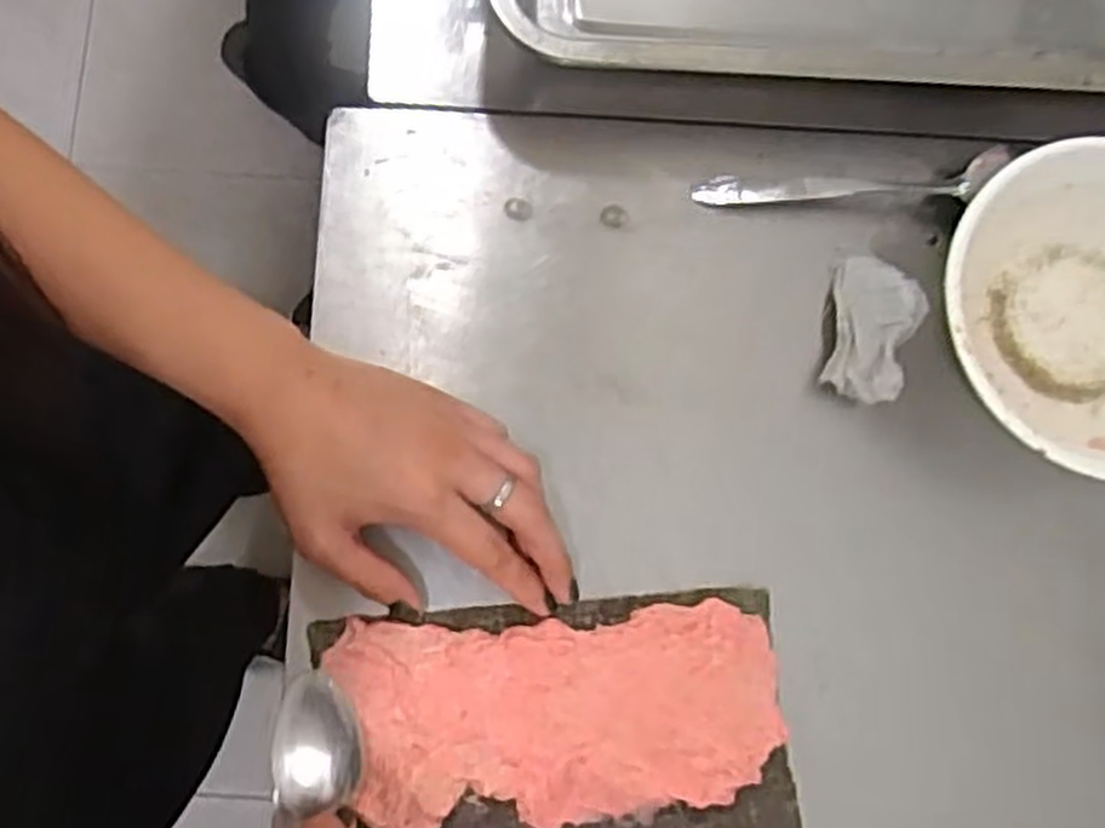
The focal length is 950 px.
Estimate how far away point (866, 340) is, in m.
0.42
